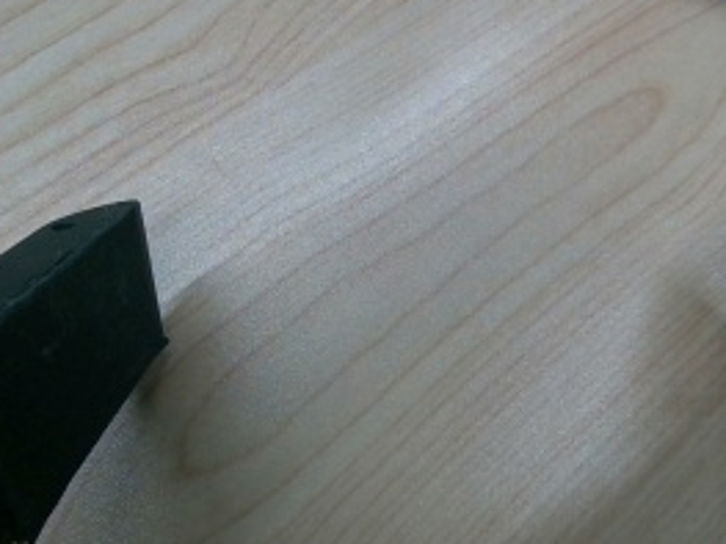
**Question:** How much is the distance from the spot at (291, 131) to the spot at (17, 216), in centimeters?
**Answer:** 4.9 cm

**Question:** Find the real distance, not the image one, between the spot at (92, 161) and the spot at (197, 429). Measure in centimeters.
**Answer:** 5.2 cm

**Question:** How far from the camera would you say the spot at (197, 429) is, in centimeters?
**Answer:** 9.4 cm

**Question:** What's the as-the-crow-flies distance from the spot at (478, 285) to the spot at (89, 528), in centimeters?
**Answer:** 6.8 cm

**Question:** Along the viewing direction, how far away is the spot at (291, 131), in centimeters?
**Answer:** 11.0 cm

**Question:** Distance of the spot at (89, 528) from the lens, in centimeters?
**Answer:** 9.1 cm

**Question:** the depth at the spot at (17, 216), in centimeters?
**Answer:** 10.8 cm

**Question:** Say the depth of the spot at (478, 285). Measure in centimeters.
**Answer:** 9.9 cm

